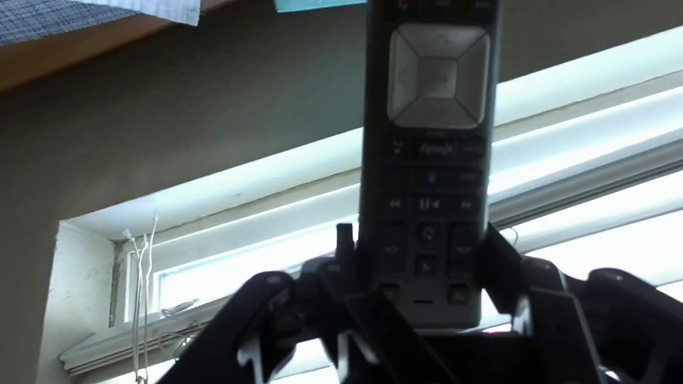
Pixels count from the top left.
Distance of the point at (558, 176) from the lens? Reply in plain English.
Relative to the camera, the point at (558, 176) sits at a depth of 31.6 centimetres.
Where along the depth axis is the point at (41, 262), counting from the camera? Reply in plain English.
The z-distance from the camera to the point at (41, 262) is 40.0 centimetres.
Check whether the point at (356, 130) lies at a greater depth than the slim black remote at (429, 160). Write 1 for yes and 0 for no.
1
Find the real distance, not the image one, between the slim black remote at (429, 160) and the point at (41, 262). Reply in plain English.
The vector from the slim black remote at (429, 160) to the point at (41, 262) has a length of 43.8 centimetres.
